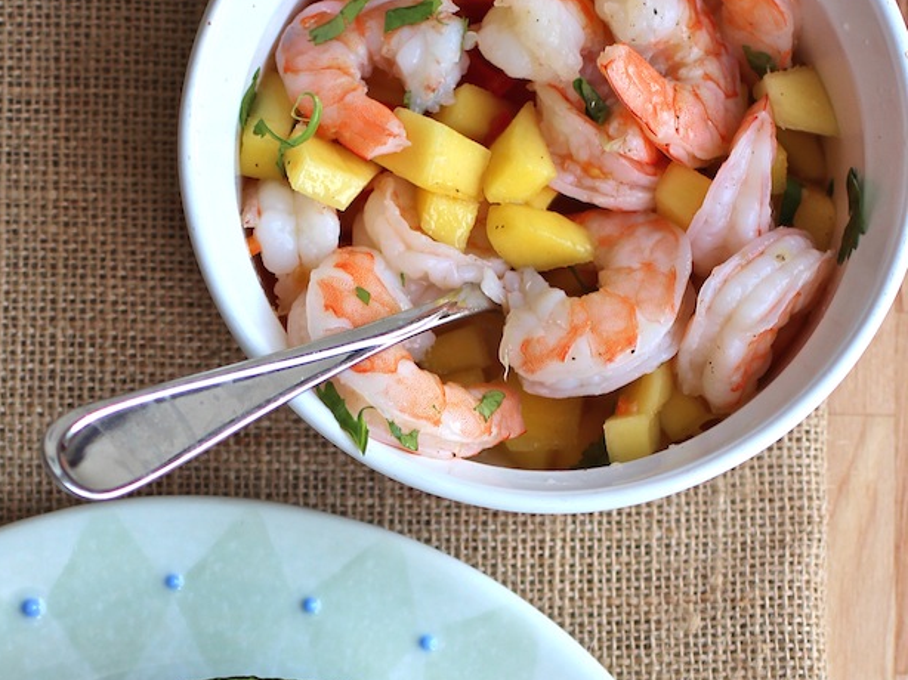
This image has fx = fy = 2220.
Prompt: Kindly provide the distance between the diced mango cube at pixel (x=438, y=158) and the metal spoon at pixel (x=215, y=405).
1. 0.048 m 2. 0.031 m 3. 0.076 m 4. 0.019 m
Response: 3. 0.076 m

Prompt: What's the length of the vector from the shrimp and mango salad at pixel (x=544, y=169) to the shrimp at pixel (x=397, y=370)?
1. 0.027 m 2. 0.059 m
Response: 2. 0.059 m

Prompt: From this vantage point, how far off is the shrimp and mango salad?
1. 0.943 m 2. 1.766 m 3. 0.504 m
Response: 3. 0.504 m

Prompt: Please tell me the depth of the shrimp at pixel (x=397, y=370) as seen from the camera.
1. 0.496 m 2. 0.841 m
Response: 1. 0.496 m

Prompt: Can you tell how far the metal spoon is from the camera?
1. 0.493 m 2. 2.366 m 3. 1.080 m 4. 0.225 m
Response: 1. 0.493 m

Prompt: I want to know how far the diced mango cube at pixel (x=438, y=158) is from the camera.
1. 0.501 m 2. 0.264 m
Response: 1. 0.501 m

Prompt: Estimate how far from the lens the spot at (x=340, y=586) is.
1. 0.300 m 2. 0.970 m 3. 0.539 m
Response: 3. 0.539 m

